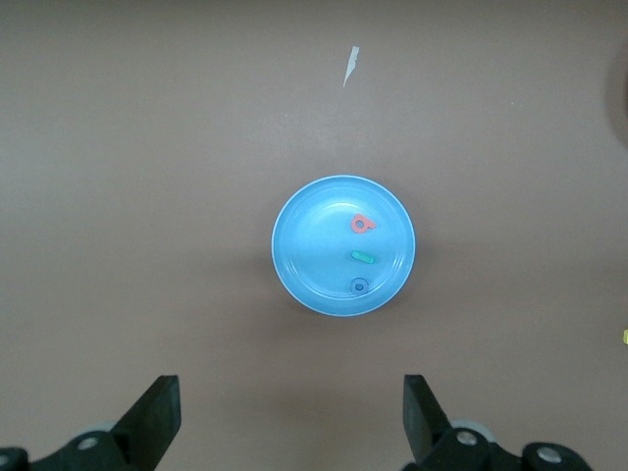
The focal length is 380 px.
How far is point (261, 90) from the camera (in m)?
0.524
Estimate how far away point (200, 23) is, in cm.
51.4
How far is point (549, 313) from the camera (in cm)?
55.2
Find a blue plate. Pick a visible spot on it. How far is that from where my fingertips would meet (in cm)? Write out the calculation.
Where the fingertips would meet: at (293, 383), depth ≈ 16.4 cm
Blue plate: at (343, 244), depth ≈ 54.4 cm
Ahead = object depth - fingertip depth = 54.4 - 16.4 = 38.0 cm
Right of the fingertips ≈ 4.9 cm
Down from the fingertips ≈ -5.5 cm
Total distance = √(ahead² + right² + down²) = √(38.0² + 4.9² + (-5.5)²) = 38.7 cm
